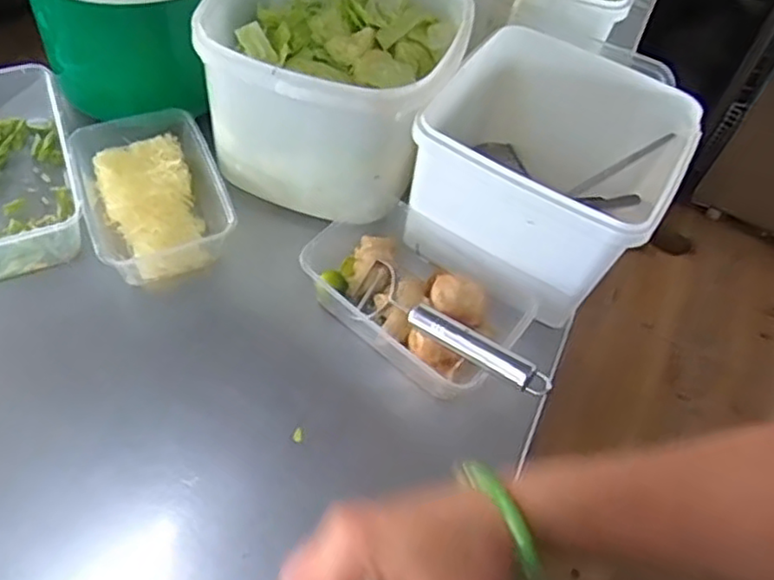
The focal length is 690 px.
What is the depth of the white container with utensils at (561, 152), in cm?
60.2
